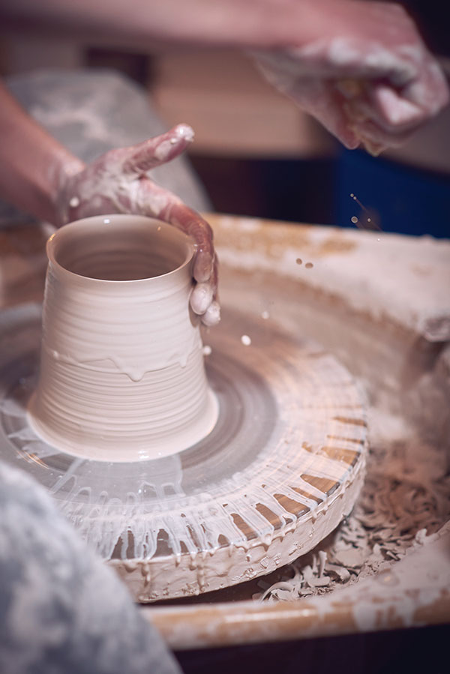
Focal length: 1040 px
Q1. What's the distance between the clay cylinder located at (x=121, y=343) and the rim of clay vessel located at (x=118, y=245)? (Unit: centimeters) A rough figure will do. Answer in a sentence.
A1. The estimated distance from the rim of clay vessel located at (x=118, y=245) to the clay cylinder located at (x=121, y=343) is 11 cm.

Q2. how long is the clay cylinder located at (x=121, y=343)
(Unit: centimeters) A rough figure will do. Answer in a sentence.
A2. At full length, the clay cylinder located at (x=121, y=343) measures close to 17 cm.

Q3. How long is the rim of clay vessel located at (x=118, y=245), measured along its longest visible side? (Unit: centimeters) A rough figure will do. Answer in a sentence.
A3. Physically, the rim of clay vessel located at (x=118, y=245) is about 11 cm in length.

